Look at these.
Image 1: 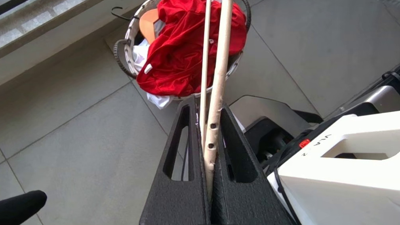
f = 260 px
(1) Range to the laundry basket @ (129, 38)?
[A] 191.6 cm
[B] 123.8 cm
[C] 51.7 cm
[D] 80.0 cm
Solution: [D] 80.0 cm
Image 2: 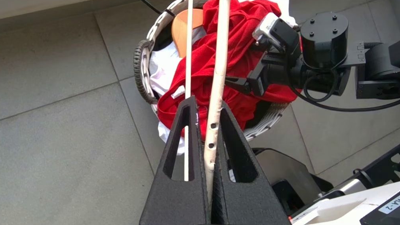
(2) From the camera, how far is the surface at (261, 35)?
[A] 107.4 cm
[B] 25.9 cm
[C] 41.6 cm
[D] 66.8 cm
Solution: [C] 41.6 cm
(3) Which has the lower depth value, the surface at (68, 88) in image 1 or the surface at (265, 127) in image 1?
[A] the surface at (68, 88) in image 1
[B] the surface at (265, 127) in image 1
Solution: [B] the surface at (265, 127) in image 1
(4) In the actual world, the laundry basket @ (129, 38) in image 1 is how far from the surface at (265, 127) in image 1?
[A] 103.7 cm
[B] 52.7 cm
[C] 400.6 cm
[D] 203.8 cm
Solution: [B] 52.7 cm
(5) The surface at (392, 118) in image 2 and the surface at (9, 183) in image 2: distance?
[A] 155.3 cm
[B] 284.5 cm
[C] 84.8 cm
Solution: [A] 155.3 cm
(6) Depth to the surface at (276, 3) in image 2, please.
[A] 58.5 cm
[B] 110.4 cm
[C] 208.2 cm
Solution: [A] 58.5 cm
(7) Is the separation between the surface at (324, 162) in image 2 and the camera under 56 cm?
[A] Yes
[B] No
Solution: [B] No
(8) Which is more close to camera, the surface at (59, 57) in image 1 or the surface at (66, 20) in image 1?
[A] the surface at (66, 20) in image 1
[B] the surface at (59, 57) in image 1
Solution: [A] the surface at (66, 20) in image 1
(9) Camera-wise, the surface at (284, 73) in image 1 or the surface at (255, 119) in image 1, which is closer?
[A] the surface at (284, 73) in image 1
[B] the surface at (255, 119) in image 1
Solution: [B] the surface at (255, 119) in image 1
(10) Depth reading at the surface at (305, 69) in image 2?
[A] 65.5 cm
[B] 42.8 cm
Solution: [B] 42.8 cm
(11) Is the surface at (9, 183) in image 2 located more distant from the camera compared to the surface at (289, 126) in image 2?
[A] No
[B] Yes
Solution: [A] No
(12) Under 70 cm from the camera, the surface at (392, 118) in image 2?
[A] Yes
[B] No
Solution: [B] No
